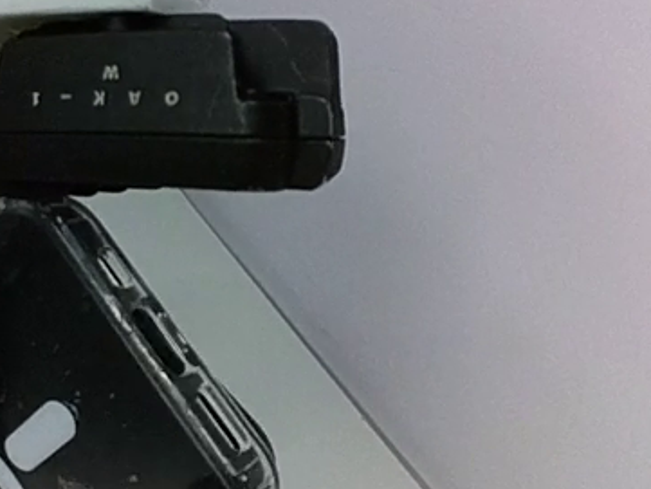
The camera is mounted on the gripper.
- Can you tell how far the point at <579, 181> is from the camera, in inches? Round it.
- Estimated at 20 in.
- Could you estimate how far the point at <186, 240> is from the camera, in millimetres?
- Roughly 696 mm from the viewpoint.
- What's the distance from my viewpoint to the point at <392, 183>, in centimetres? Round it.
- Roughly 62 cm.
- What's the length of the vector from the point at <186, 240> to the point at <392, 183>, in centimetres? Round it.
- My estimate is 25 cm.
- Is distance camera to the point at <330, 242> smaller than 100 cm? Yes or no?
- Yes.
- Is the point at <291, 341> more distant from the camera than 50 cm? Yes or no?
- Yes.
